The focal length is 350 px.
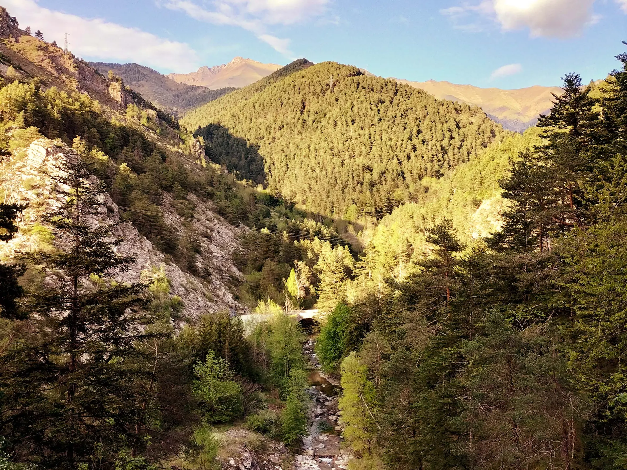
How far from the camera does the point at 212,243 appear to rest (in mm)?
73188

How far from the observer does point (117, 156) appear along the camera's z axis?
247ft

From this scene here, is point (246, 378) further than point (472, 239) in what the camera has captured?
No

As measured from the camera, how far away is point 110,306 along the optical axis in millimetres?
11750

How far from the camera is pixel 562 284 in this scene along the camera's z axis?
53.8ft

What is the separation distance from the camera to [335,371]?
50625mm

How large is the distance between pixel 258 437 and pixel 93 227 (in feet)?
112

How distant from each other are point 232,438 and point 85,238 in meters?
26.0

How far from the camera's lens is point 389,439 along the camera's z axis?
24.9m

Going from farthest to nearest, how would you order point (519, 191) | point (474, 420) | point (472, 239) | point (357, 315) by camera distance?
point (472, 239) > point (357, 315) > point (519, 191) > point (474, 420)

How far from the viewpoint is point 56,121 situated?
6159cm

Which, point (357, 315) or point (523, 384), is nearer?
point (523, 384)

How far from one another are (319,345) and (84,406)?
46.9m

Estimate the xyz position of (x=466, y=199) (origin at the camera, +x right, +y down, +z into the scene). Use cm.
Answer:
(3328, -762, 7631)

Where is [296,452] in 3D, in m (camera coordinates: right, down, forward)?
(-1.67, 21.26, 34.34)

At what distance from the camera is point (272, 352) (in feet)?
147

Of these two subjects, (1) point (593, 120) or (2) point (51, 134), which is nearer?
(1) point (593, 120)

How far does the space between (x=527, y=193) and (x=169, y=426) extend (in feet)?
101

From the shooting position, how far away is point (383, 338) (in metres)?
31.7

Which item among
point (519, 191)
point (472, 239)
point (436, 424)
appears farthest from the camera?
point (472, 239)

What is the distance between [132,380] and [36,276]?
2363 centimetres

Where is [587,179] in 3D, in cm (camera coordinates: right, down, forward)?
(1507, -307, 1930)

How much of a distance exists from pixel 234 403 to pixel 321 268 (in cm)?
4490
